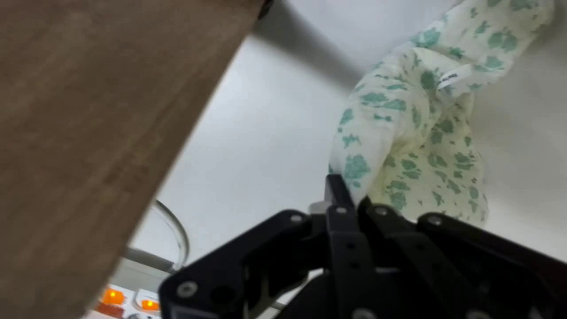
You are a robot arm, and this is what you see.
Depth estimate for point 63,150, please.
The depth is 10.0cm.
camera to point 40,223 distance pls
Somewhere near 8.7cm.
So how far away from us is point 235,65 in this picture?
28.9cm from the camera.
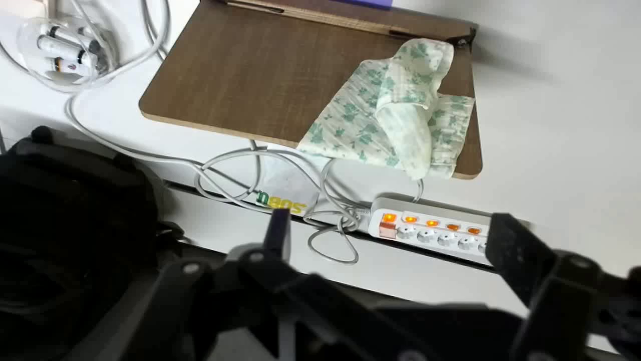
Depth estimate for point 521,251, please.
The depth is 13.4cm.
camera to point 267,77 distance pls
Somewhere near 46.0cm.
So how far away from us is point 269,29 in this picture?
51.6cm from the camera.
